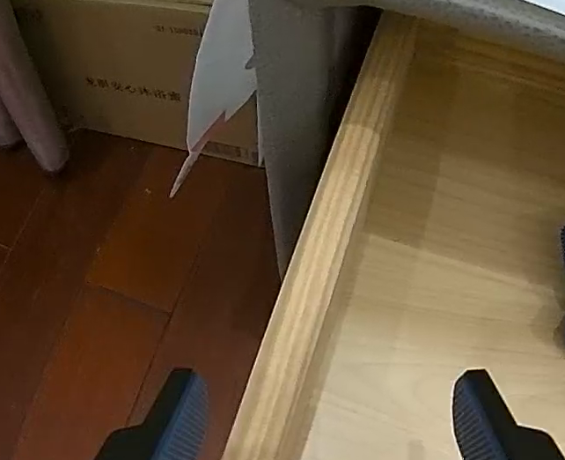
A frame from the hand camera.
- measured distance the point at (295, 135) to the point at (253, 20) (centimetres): 6.2
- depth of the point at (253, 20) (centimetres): 15.7
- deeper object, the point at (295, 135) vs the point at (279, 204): point at (279, 204)
